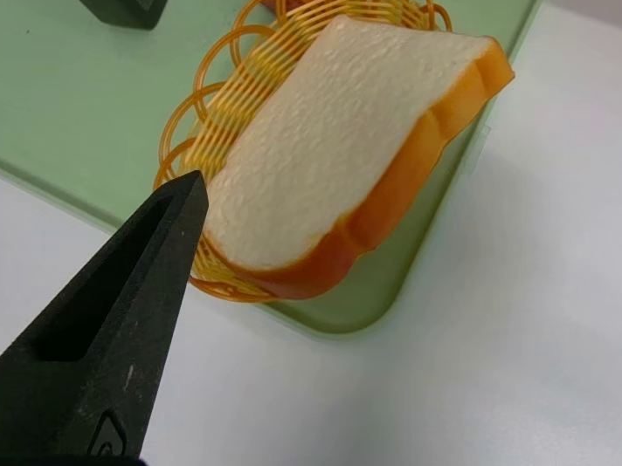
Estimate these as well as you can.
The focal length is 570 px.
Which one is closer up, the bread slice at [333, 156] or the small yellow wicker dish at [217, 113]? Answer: bread slice
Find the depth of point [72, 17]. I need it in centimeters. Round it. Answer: 37
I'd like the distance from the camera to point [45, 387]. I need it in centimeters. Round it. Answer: 7
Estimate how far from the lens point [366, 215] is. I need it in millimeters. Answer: 212
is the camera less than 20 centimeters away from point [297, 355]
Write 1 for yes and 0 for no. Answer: 0
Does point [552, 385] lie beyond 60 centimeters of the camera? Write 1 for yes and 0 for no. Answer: 0
